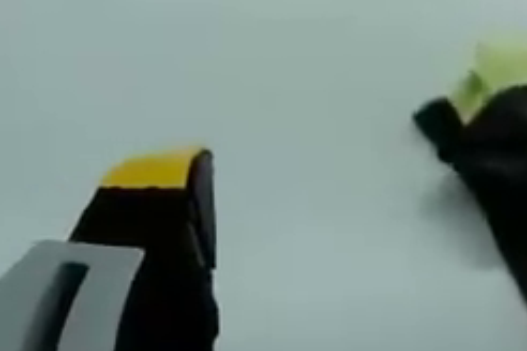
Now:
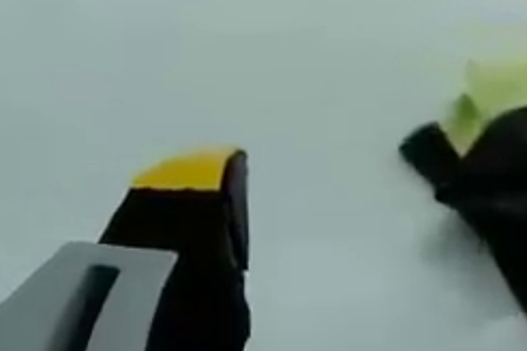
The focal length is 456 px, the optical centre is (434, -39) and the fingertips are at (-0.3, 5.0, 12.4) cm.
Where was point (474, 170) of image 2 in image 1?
[476, 139]
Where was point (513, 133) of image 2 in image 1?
[512, 108]
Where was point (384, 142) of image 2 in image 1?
[398, 111]
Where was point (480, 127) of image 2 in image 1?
[483, 100]
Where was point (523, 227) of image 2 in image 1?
[512, 191]
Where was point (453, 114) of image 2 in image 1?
[461, 90]
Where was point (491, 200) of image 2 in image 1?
[484, 161]
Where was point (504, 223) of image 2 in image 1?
[496, 186]
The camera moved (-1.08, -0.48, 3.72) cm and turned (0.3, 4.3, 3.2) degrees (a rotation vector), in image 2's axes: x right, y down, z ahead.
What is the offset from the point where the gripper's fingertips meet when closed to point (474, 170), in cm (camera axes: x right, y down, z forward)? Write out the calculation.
In image 1: (476, 139)
Lens distortion: too large to triangulate
Depth by eye ≈ 21.8 cm
Right of the camera ≈ 2.1 cm
Down from the camera ≈ 10.9 cm
Offset = (right, down, depth) − fingertips = (2.1, 10.9, 21.8) − (-0.3, 5.0, 12.4) = (2.4, 5.9, 9.4) cm
Would closing now pinch that exact spot? no
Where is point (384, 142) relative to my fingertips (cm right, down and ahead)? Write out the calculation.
In image 1: (398, 111)
Lens distortion: too large to triangulate
Depth by eye ≈ 26.6 cm
Right of the camera ≈ -3.1 cm
Down from the camera ≈ 11.2 cm
Offset = (right, down, depth) − fingertips = (-3.1, 11.2, 26.6) − (-0.3, 5.0, 12.4) = (-2.8, 6.2, 14.2) cm
Would closing now pinch that exact spot? no
